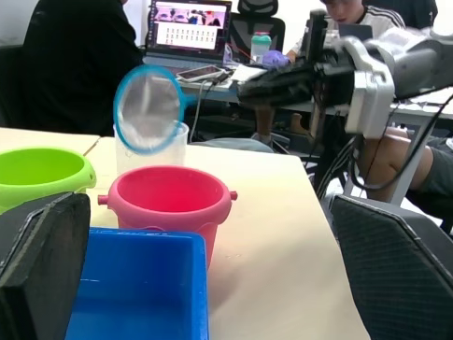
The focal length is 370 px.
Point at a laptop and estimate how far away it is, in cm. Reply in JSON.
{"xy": [188, 33], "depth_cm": 135.8}
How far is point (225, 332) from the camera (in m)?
0.297
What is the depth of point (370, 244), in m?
0.079
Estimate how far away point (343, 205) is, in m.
0.092
